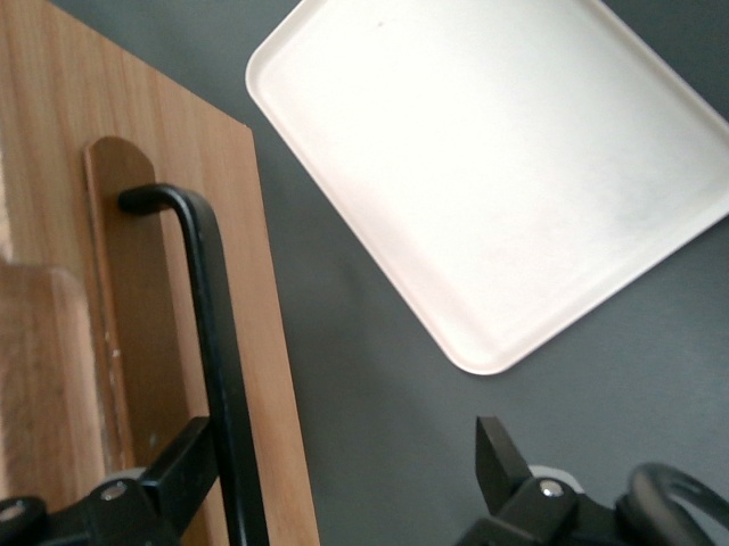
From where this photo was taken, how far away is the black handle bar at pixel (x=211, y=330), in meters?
0.144 m
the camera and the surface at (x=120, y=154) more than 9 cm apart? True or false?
True
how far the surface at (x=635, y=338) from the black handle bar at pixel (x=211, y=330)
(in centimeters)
32.6 cm
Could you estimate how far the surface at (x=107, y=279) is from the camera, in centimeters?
14.8 cm
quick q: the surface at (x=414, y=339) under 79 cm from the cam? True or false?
True
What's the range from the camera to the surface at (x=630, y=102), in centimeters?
33.9 cm
